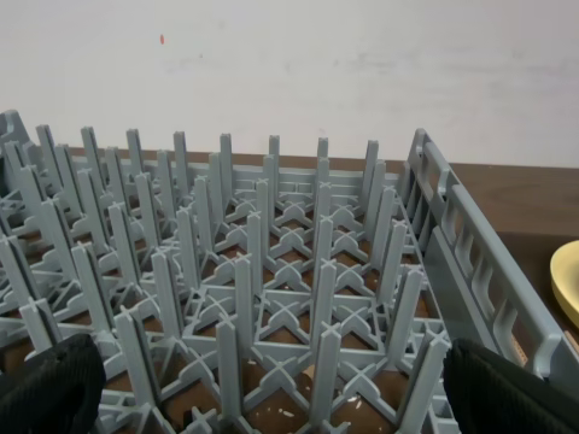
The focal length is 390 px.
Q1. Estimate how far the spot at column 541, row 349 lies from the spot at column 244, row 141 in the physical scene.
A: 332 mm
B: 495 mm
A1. B

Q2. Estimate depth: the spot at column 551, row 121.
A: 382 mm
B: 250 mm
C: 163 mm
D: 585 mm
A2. D

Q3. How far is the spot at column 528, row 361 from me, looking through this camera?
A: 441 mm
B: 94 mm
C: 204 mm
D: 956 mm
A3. C

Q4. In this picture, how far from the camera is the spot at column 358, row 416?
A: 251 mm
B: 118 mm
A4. A

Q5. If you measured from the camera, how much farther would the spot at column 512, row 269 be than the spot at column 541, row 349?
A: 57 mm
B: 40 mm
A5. B

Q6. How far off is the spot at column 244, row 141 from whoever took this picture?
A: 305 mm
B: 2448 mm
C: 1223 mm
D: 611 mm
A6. D

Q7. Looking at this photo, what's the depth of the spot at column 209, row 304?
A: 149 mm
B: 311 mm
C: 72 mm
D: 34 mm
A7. B

